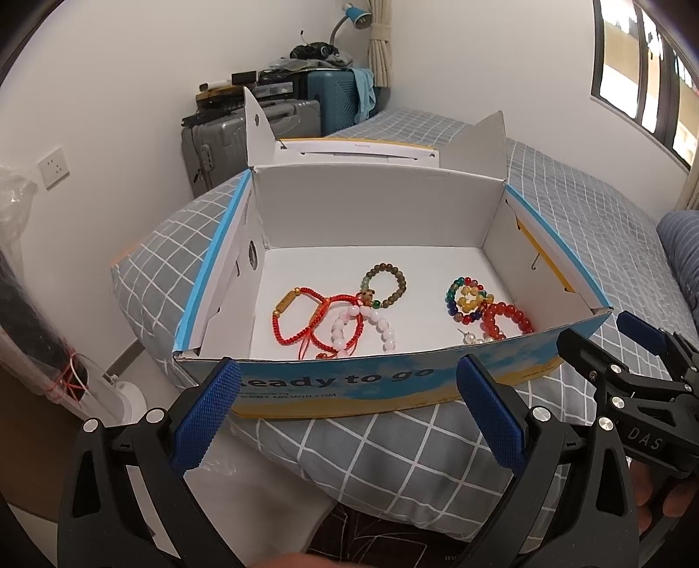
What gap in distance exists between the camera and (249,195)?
0.859ft

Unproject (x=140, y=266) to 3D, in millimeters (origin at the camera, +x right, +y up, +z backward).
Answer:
(-331, 32, -336)

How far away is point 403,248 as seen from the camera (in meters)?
0.367

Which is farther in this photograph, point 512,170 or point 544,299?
point 512,170

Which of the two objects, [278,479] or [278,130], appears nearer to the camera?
[278,479]

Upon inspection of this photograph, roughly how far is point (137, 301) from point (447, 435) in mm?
425

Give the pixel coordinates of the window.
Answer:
[642,65]

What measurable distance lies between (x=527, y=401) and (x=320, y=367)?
0.226m

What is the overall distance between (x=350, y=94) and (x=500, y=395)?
1139 millimetres

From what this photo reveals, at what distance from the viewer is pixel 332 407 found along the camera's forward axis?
19.1 cm

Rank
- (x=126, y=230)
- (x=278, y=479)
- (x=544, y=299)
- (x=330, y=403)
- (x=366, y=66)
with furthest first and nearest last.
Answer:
(x=366, y=66) > (x=126, y=230) > (x=278, y=479) > (x=544, y=299) > (x=330, y=403)

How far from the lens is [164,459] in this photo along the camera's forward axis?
0.153ft

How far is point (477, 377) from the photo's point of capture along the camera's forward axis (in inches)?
3.52

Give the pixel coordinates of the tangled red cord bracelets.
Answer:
[312, 321]

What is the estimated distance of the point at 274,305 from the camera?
289 millimetres

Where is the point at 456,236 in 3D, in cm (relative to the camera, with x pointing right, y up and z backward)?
(16.1, 7.4, -36.8)

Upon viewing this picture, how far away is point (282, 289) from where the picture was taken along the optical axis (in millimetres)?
305

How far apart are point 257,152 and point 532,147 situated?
1.215 meters

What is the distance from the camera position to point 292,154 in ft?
1.562

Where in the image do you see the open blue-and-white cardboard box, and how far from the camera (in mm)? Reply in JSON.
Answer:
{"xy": [385, 380], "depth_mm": 153}
